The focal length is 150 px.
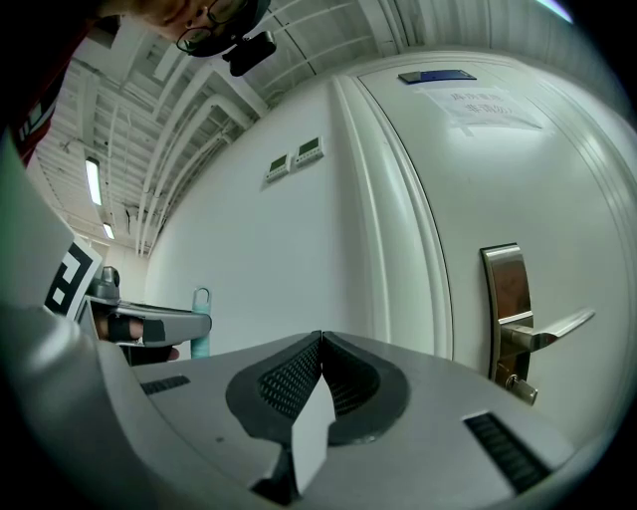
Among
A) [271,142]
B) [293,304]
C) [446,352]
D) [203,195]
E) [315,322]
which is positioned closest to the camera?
[446,352]

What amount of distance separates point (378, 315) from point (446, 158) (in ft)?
1.041

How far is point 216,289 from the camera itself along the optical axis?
43.3 cm

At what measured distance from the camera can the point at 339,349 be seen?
80mm

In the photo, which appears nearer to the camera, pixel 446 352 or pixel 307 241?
pixel 446 352

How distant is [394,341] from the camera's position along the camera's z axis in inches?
6.65

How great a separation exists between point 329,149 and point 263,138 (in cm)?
49.8

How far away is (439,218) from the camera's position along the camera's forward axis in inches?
7.89

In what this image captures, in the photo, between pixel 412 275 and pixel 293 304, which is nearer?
pixel 412 275

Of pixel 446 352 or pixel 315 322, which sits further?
pixel 315 322

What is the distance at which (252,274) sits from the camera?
14.16 inches

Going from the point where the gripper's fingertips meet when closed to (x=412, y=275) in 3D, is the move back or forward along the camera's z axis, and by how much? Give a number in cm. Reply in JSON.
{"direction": "forward", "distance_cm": 8.4}

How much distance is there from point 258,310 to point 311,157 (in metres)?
0.408

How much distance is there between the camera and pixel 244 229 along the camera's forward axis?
43.2cm

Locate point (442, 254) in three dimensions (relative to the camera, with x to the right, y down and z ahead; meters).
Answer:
(0.181, -0.002, 0.187)

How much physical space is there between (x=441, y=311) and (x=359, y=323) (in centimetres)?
12.0

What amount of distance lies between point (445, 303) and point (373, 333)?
11.0 cm

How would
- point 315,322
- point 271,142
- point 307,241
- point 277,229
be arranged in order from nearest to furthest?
point 315,322
point 307,241
point 277,229
point 271,142

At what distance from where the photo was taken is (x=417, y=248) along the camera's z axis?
20.0 cm

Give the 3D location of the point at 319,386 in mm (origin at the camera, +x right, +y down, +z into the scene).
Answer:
(0, 223, 208)

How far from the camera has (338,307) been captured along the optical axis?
0.239 meters

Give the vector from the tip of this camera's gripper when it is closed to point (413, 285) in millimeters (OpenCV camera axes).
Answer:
(136, -12, 80)

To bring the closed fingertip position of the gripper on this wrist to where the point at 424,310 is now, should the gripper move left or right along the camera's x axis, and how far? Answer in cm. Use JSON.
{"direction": "right", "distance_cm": 14.9}

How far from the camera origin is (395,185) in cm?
23.6

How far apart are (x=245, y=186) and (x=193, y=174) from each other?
1513mm

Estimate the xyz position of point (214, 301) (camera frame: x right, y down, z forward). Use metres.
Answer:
(-0.347, 0.151, 0.424)

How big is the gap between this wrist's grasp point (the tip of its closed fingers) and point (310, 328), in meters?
0.164
